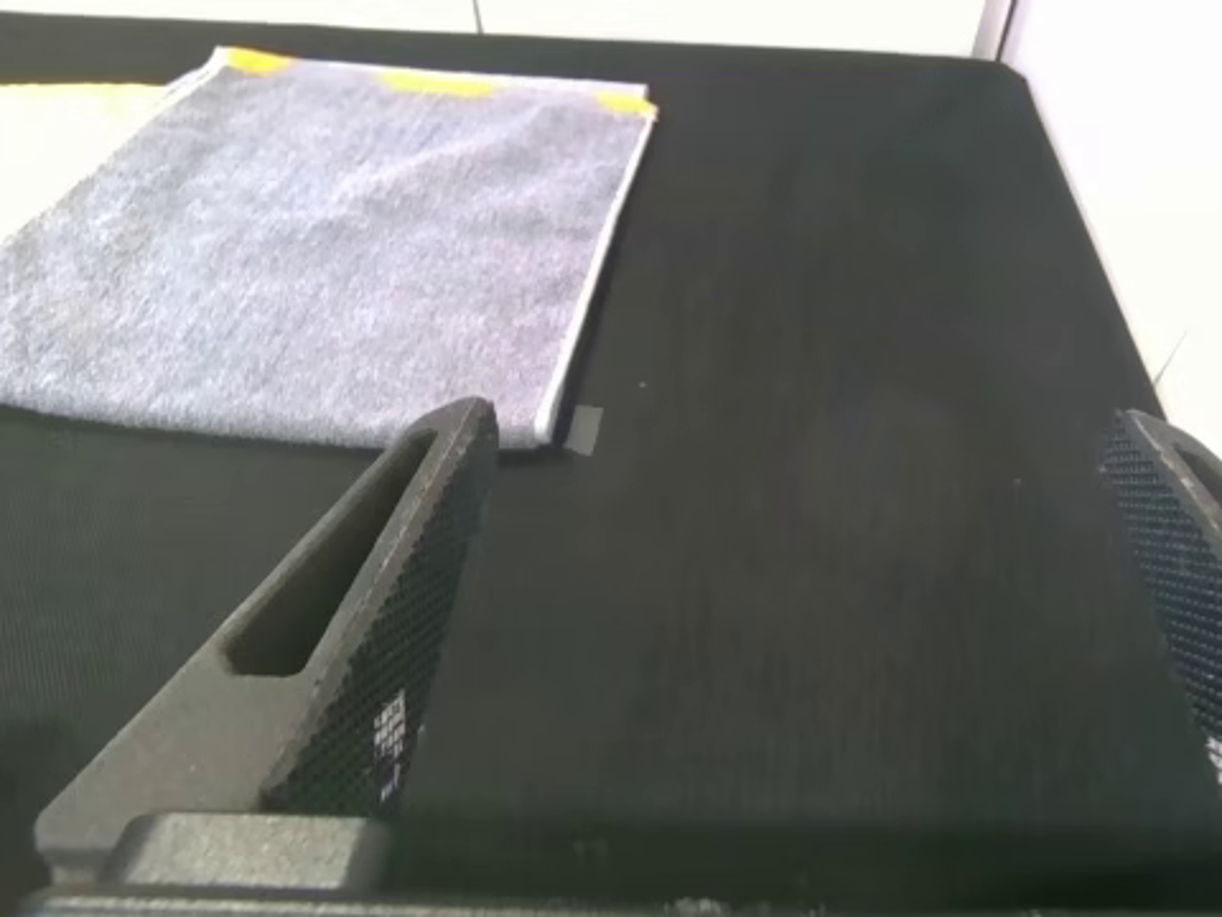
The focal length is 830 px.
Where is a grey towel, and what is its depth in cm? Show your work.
Pixel: (278, 243)
Endpoints: (25, 223), (598, 275)
Size in the image = √((598 − 25)² + (275 − 223)²) = 575 px
Physical size ≈ 32.7 cm
Depth = focal length × physical size ÷ size in the image = 830 × 32.7 ÷ 575 = 47.2 cm
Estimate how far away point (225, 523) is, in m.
0.355
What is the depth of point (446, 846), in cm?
27.7
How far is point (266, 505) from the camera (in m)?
0.362
